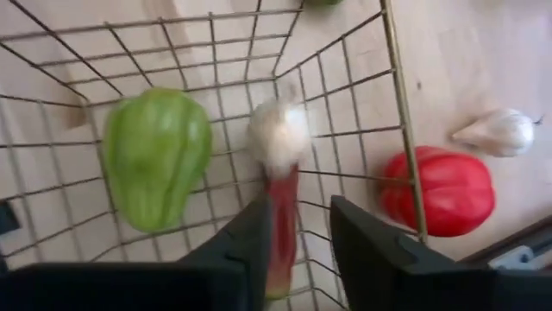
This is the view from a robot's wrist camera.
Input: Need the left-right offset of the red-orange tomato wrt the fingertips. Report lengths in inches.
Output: Measured left/right from the fingertips, the red-orange tomato sits 5.0 inches right.
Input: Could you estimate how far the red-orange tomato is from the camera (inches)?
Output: Measured from the camera, the red-orange tomato is 8.5 inches away.
